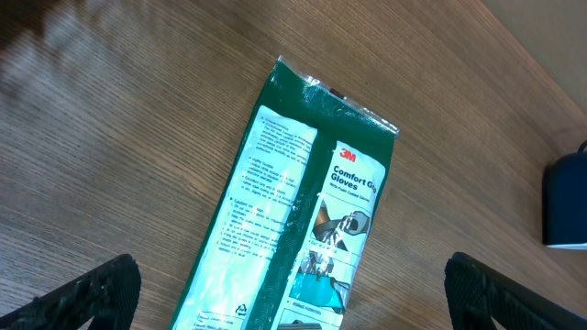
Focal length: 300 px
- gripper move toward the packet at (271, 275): Left: 1.6 centimetres, down: 9.8 centimetres, forward: 9.2 centimetres.
